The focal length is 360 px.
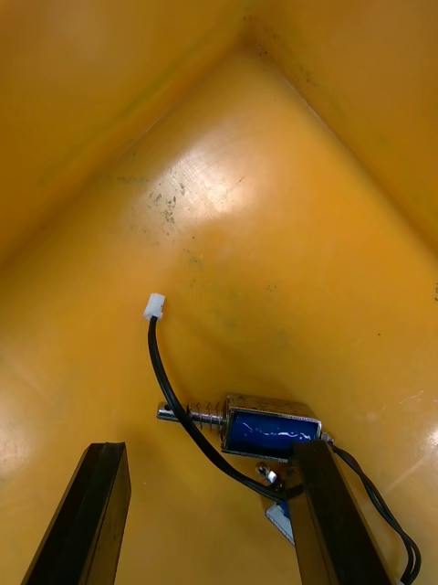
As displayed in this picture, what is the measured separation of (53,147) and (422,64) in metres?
0.092

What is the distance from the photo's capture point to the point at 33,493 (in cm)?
12.6

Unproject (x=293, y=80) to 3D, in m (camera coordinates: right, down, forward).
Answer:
(0.027, -0.067, 0.117)

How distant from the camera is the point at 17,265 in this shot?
0.400 feet

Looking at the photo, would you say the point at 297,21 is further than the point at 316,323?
No

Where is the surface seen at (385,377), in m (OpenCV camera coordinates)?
(0.062, 0.033, 0.125)

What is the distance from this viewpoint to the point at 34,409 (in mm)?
125

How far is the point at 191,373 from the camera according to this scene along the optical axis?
0.125 m

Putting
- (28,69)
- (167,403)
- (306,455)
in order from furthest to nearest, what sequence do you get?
(167,403)
(306,455)
(28,69)

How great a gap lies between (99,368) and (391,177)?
0.380ft

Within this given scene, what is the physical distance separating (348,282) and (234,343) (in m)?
0.045

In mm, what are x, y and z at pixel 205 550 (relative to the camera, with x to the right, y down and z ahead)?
(-2, 96, 128)

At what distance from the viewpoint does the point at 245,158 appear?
12.1cm

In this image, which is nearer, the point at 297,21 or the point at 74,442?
the point at 297,21

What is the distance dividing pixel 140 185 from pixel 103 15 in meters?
0.051

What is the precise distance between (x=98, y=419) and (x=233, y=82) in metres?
0.124

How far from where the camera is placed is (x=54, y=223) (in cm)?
12.1

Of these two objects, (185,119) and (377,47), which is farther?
(185,119)

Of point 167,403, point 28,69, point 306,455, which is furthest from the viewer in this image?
point 167,403

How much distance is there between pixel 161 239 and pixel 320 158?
60 millimetres

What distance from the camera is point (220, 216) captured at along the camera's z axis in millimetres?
122

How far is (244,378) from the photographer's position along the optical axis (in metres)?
0.125

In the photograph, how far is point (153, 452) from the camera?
12.6cm
